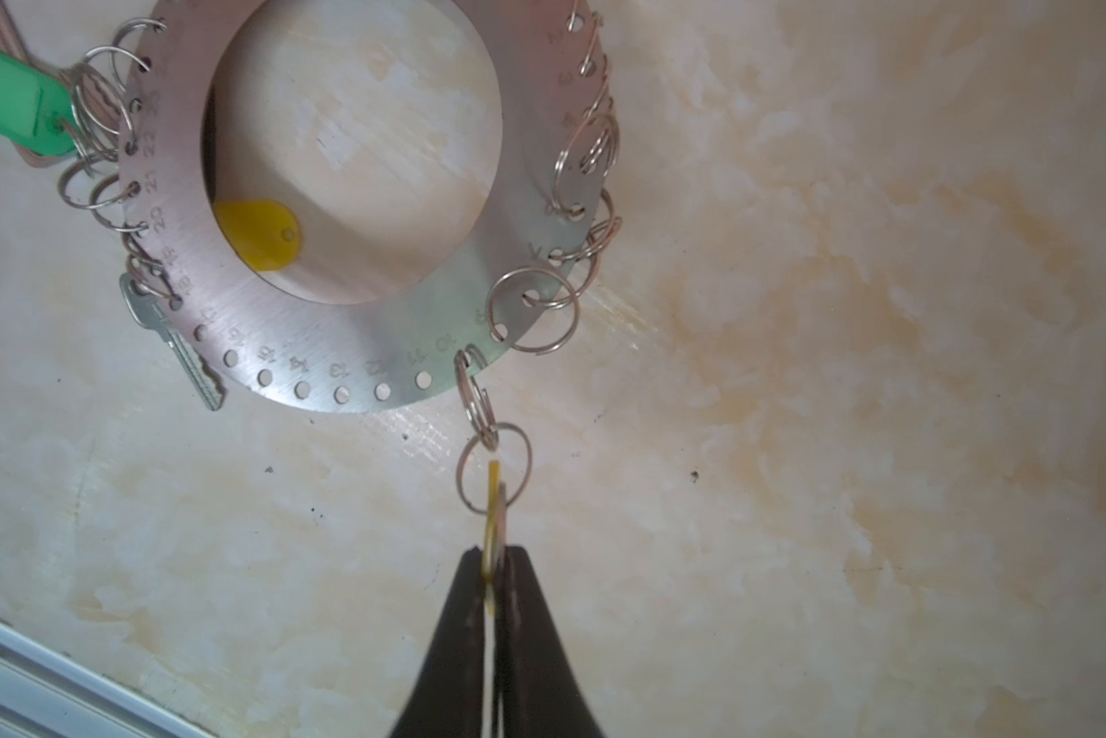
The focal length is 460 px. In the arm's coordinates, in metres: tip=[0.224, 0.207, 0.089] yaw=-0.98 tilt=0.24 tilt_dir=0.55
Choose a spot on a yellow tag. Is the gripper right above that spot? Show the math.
Yellow tag: at (262, 232)
Going straight down, the gripper lands at: (484, 407)
Offset right in the picture ~ -0.072 m
Offset up in the picture ~ 0.061 m
Picture right, in the arm's axes = (cos(yaw), sin(yaw)) = (cos(-0.98), sin(-0.98)) = (0.557, -0.830)
Picture up, in the arm's axes = (-sin(yaw), cos(yaw)) = (0.830, 0.557)
Move = offset right * picture right + offset up * picture up = -0.072 * (0.557, -0.830) + 0.061 * (0.830, 0.557) = (0.011, 0.094) m
New position = tip + move = (0.224, 0.207) + (0.011, 0.094) = (0.235, 0.301) m
Length of the move = sqrt(0.011**2 + 0.094**2) = 0.095 m
Lined up (within 0.02 m)? 0.095 >= 0.02, so no
